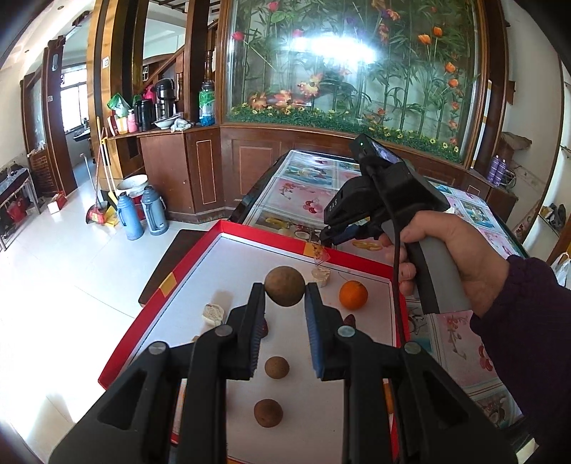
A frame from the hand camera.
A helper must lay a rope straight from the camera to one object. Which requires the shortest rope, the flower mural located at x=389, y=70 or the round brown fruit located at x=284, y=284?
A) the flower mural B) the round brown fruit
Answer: B
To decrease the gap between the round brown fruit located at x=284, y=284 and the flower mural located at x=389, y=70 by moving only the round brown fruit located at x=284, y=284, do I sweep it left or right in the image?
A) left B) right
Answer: B
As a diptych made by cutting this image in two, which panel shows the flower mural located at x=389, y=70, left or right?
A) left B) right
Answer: B
